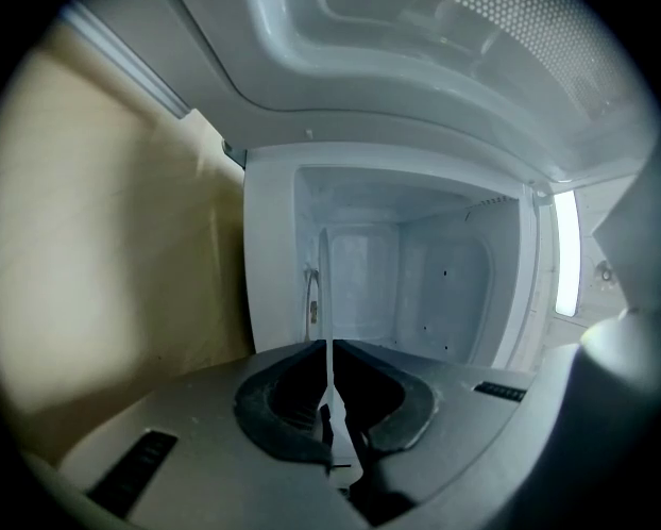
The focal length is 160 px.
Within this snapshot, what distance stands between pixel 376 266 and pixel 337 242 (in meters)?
0.095

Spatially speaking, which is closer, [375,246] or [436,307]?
[436,307]

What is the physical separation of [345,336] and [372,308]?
3.88 inches

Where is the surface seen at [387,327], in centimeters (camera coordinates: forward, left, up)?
(34.0, -12.8, -14.1)

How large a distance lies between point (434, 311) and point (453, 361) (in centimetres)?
8.0

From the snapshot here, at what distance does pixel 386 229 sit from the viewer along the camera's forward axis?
30.0 cm

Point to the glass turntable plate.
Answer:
[326, 301]

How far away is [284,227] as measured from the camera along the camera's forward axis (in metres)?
0.106

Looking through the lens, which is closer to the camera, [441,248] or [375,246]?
[441,248]

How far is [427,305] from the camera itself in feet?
0.734

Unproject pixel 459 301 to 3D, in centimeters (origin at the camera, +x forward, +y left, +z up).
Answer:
(17.6, -16.9, -4.8)

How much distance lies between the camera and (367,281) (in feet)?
1.093

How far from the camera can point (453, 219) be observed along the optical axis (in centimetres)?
16.3

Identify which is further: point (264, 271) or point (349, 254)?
point (349, 254)

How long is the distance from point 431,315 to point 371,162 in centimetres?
22.4

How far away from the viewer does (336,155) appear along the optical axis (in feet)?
0.327

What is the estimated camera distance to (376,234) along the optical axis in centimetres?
30.9

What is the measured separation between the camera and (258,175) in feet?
0.328
